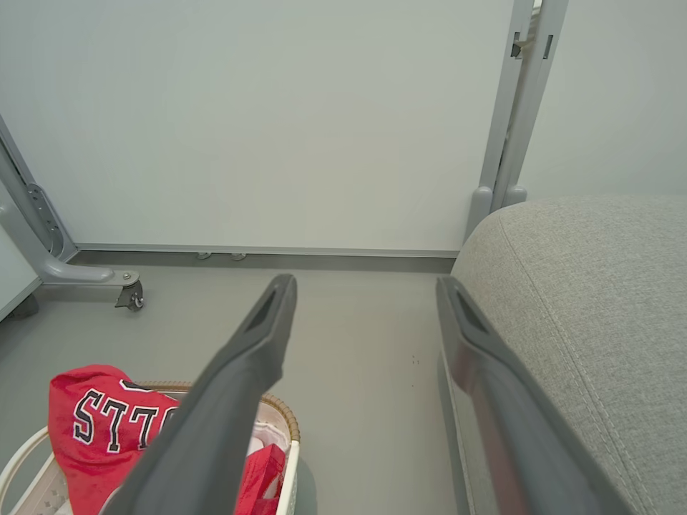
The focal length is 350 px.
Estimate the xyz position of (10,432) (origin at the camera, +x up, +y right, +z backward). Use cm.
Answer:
(-28.6, -54.4, -56.0)

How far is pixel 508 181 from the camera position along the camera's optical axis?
684 millimetres

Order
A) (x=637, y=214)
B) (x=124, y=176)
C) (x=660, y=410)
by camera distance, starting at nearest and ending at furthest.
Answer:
1. (x=660, y=410)
2. (x=637, y=214)
3. (x=124, y=176)

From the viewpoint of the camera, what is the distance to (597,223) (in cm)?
35.7

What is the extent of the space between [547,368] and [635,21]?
59.5 cm

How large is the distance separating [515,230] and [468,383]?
35.6 centimetres

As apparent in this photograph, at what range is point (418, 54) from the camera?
569mm

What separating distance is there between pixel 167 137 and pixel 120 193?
0.615 ft

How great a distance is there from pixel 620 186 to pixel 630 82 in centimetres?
20.1

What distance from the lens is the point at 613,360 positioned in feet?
0.786

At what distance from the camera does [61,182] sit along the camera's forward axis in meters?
0.757

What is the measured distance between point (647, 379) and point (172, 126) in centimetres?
76.6

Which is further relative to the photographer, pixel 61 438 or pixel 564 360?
pixel 61 438

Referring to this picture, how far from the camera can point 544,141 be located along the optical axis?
25.00 inches

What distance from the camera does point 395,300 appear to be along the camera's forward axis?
0.771m

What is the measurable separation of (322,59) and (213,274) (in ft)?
1.797

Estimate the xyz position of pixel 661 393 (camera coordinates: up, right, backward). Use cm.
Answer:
(-8.7, 20.3, -21.2)

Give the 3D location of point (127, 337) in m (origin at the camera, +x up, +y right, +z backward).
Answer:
(-0.163, -0.437, -0.714)

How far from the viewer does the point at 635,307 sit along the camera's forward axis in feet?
0.864

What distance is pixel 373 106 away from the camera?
0.622 metres

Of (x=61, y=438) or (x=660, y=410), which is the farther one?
(x=61, y=438)

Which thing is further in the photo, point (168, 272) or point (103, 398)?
point (168, 272)

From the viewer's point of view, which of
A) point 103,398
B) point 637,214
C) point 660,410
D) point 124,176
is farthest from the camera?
point 124,176
